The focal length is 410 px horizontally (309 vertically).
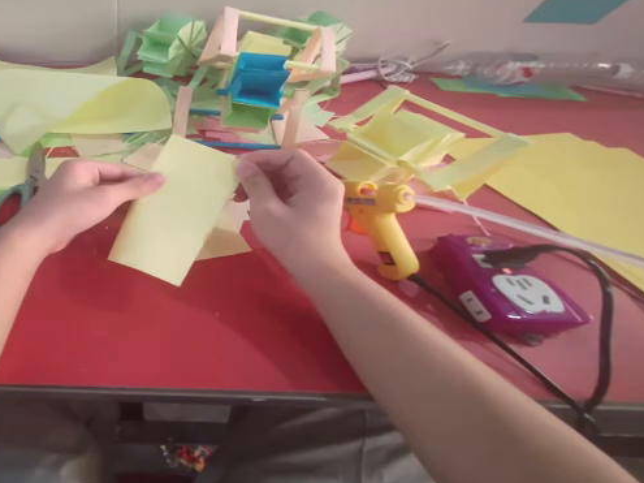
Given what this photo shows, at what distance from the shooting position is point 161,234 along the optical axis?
0.299m

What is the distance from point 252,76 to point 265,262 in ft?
0.816

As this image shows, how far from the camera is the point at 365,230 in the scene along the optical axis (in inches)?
16.19

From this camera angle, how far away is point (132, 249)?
0.289 metres

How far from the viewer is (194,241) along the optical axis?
0.310 meters

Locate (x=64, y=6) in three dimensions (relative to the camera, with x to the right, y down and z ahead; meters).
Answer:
(-0.322, -0.438, 0.436)

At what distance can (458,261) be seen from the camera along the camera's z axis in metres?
0.444

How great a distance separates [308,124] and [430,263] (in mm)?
272

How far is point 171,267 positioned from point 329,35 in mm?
440

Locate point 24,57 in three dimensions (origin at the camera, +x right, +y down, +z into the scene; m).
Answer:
(-0.423, -0.374, 0.476)

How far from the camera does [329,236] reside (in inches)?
12.70

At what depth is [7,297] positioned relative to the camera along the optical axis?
22.8 cm

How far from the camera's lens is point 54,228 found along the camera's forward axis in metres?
0.245

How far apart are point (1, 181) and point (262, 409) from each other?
433mm

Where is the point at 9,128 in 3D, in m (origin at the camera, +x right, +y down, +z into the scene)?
(-0.340, -0.167, 0.372)

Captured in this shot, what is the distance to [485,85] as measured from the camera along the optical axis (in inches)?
32.31
